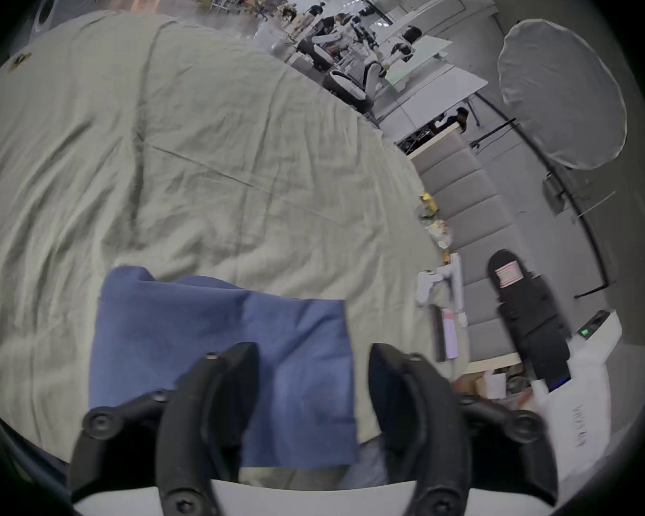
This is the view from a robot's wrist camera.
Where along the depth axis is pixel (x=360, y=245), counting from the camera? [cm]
39.5 centimetres

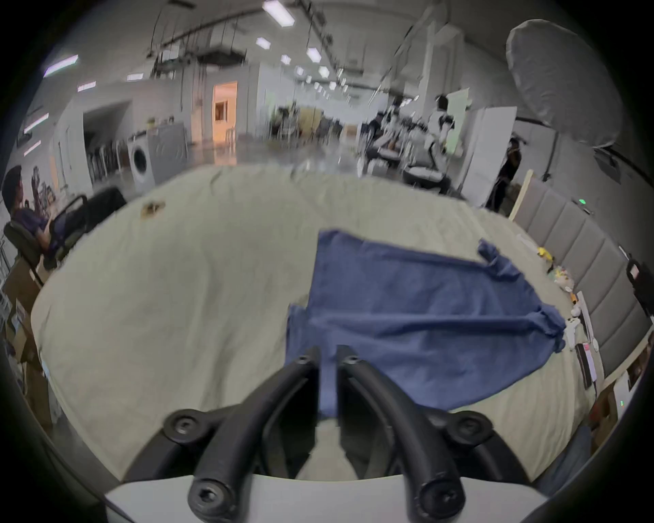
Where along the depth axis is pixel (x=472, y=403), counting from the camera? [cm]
16.2 centimetres

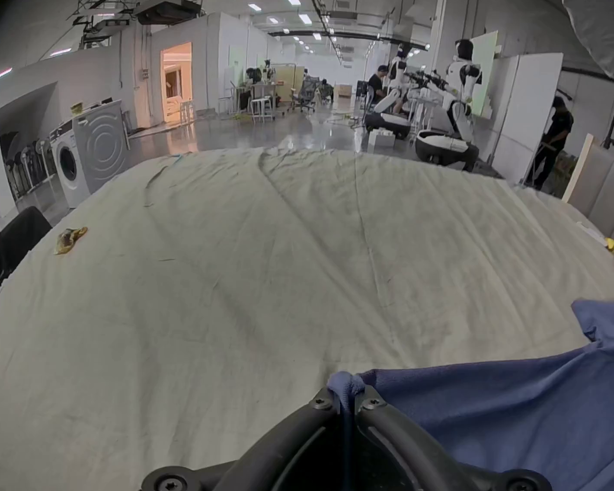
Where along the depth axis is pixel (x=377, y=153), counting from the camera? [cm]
270.5 centimetres

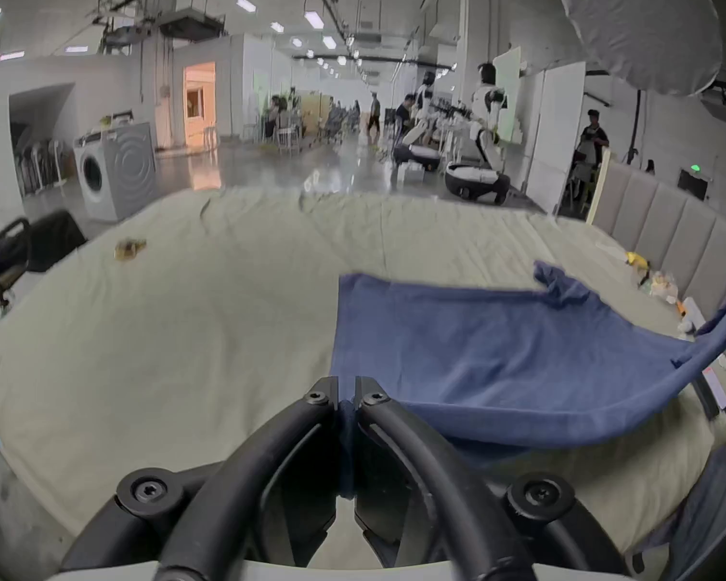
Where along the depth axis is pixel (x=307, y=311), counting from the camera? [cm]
43.6 centimetres

